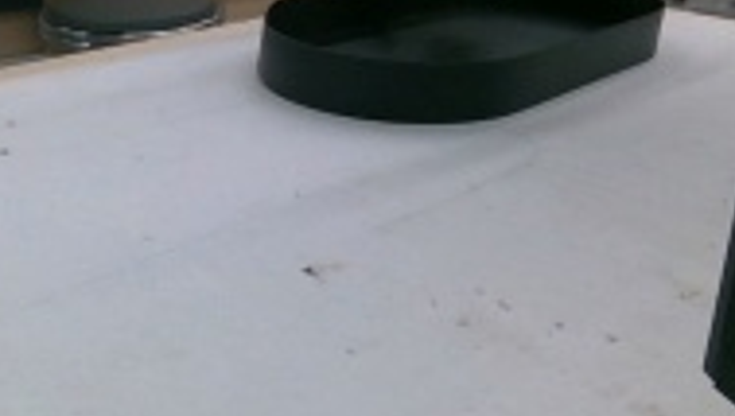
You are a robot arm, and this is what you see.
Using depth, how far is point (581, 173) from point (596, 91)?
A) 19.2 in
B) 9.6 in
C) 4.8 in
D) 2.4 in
C)
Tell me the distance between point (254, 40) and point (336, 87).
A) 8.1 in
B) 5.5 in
B)
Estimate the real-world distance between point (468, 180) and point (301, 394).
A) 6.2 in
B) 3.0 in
A)
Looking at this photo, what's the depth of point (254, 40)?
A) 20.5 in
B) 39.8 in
A)
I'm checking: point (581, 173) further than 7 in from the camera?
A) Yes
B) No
A)
